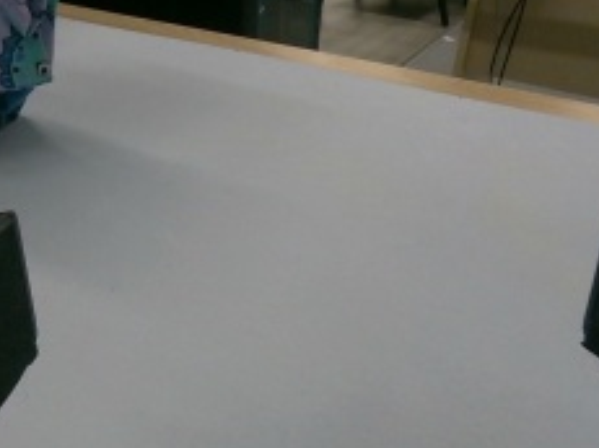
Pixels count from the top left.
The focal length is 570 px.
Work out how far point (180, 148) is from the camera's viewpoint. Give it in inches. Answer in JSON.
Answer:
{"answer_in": 13.8}
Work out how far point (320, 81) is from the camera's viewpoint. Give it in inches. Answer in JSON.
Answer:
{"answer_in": 18.0}
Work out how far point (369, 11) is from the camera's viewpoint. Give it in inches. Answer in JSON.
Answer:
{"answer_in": 137.4}
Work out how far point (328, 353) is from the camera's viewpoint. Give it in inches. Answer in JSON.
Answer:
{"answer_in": 8.5}
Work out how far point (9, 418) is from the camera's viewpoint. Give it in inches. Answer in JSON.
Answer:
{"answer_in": 7.3}
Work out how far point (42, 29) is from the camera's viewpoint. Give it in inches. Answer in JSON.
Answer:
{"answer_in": 11.5}
